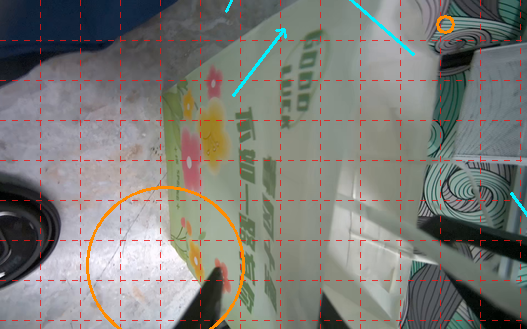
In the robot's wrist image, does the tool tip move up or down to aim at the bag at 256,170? up
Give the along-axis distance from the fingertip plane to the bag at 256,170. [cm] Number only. 3.6
